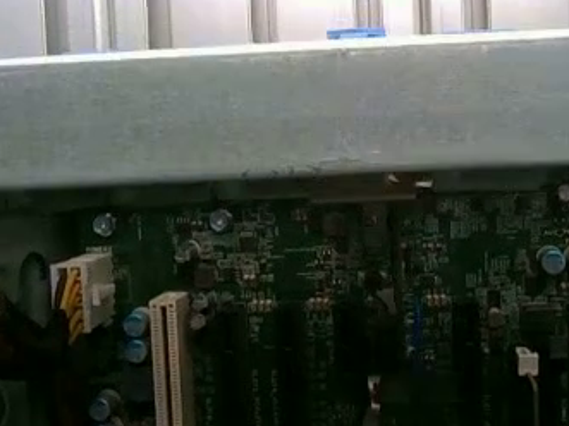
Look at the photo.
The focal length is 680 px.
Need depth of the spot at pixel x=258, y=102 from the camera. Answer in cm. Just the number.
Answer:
8.6
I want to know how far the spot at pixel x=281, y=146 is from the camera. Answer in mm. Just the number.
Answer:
86
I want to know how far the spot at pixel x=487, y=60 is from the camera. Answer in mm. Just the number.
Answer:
80
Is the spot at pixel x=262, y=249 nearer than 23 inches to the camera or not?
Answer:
Yep.
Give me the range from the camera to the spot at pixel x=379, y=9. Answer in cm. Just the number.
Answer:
24.1
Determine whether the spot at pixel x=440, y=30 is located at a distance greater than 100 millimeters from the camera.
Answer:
Yep.
